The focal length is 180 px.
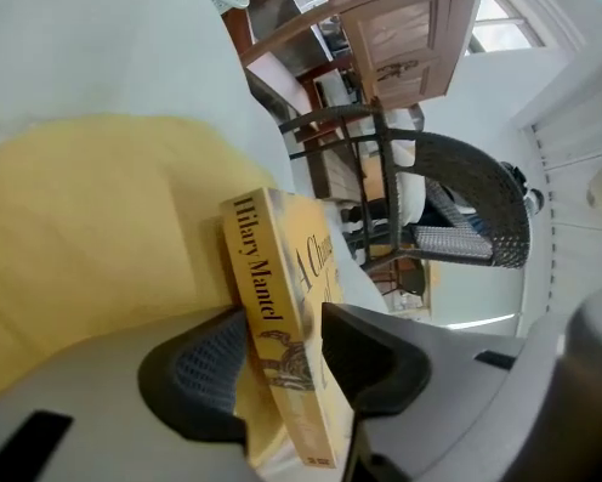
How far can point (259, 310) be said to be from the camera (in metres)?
0.097

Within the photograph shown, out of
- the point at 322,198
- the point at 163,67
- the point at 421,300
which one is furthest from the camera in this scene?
the point at 421,300

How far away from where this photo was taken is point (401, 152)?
0.505 meters

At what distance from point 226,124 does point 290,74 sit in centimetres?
78.0

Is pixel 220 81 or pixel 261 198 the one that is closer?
pixel 261 198

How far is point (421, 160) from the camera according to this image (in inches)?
10.75

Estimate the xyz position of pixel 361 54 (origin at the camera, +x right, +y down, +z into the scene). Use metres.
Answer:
(0.184, -0.509, 0.351)

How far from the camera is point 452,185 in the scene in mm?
255

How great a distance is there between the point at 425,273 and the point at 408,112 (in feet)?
6.824

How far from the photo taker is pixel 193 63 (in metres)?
0.111

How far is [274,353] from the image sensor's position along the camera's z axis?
9.7cm

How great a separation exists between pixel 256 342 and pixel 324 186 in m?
1.019

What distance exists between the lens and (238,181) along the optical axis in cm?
15.2

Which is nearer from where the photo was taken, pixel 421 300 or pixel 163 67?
pixel 163 67

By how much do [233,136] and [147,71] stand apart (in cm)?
10.3

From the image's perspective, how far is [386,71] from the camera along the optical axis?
42.6 cm

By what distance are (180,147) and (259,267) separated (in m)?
0.098

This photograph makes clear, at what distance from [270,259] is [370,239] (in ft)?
1.549

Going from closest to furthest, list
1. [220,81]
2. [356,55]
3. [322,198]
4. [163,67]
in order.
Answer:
1. [163,67]
2. [220,81]
3. [356,55]
4. [322,198]

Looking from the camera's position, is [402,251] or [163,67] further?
[402,251]

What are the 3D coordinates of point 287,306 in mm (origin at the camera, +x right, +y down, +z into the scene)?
(-7, 33, 92)

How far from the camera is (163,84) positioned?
0.090 m

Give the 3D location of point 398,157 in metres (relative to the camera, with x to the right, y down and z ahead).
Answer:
(0.306, -0.248, 0.501)
